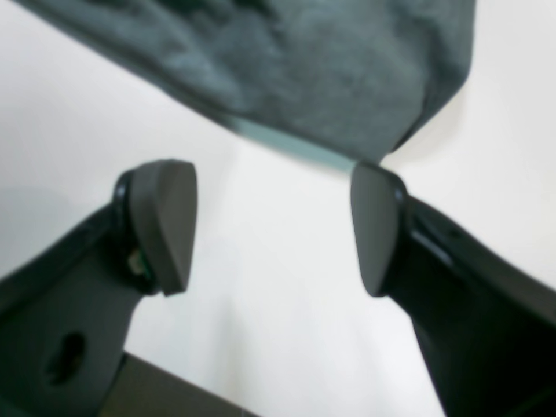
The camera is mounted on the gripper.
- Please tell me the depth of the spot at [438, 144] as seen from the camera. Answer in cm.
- Around 19.0cm.
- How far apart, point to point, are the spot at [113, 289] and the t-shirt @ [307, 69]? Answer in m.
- Looks like 0.123m.
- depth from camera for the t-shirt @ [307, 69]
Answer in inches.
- Depth: 5.8in.
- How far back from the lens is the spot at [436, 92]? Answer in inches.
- 6.8in.
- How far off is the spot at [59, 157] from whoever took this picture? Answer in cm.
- I'd say 15.3cm.
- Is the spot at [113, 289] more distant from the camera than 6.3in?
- no
